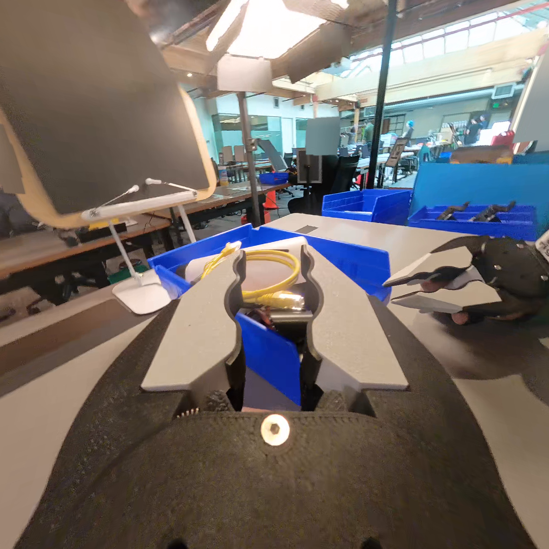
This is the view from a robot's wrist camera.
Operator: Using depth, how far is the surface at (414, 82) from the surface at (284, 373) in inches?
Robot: Around 270.9 in.
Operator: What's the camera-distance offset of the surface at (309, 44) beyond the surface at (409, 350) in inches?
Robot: I'd say 19.6 in.
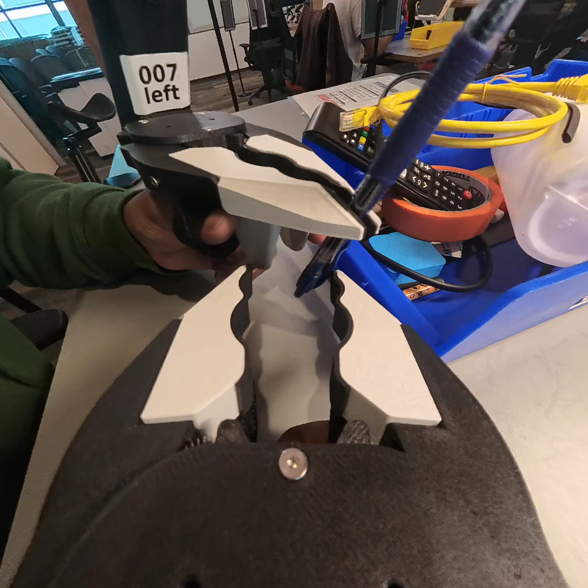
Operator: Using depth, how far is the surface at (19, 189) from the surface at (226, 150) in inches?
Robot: Around 9.5 in.
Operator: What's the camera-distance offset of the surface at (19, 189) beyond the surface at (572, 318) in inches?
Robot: I'd say 1.8 in.
